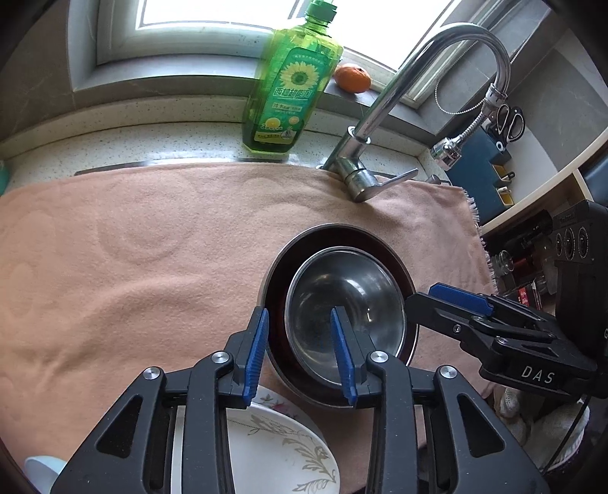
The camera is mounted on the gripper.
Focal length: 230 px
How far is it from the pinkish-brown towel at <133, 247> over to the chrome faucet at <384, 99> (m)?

0.314

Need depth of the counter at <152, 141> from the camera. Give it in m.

0.275

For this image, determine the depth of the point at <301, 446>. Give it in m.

0.135

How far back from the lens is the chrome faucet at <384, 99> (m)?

0.217

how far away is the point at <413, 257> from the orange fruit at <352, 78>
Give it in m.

0.340

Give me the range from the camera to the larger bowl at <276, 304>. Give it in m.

0.147

